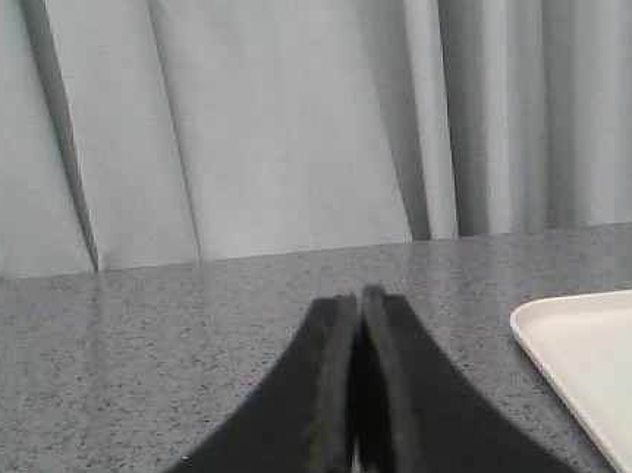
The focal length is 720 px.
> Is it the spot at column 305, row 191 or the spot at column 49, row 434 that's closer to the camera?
The spot at column 49, row 434
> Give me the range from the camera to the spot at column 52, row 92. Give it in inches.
About 24.2 inches
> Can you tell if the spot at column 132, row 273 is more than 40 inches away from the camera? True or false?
False
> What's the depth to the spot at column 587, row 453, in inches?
About 12.4 inches
